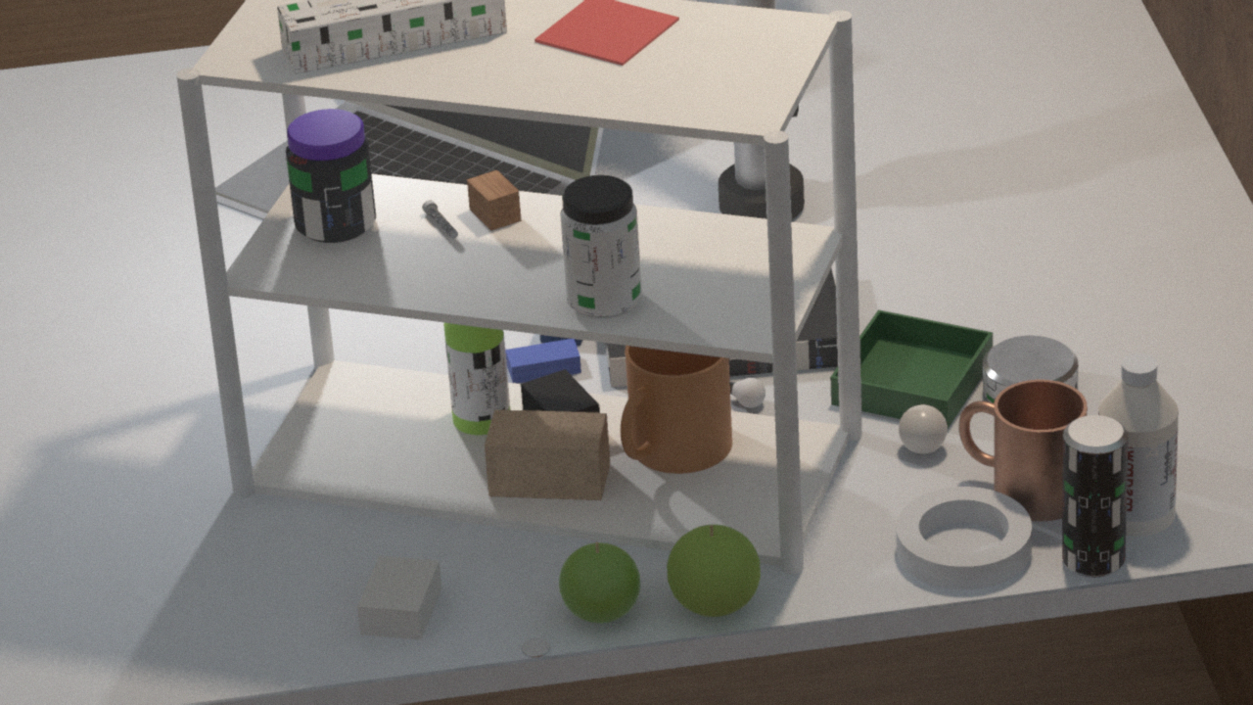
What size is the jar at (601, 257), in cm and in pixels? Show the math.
Physical size ≈ 11.9 cm
Opposite edges: (595, 175), (606, 317)
Apparent size = √((606 - 595)² + (317 - 175)²) = 142 px
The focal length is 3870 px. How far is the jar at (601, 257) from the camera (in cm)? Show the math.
Depth = focal length · physical size / apparent size = 3870 · 11.9 / 142 = 324.3 cm
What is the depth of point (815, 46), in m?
3.157
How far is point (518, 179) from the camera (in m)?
3.803
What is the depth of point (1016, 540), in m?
3.248
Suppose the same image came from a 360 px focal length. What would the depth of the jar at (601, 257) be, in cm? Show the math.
Depth = focal length · physical size / apparent size = 360 · 11.9 / 142 = 30.2 cm
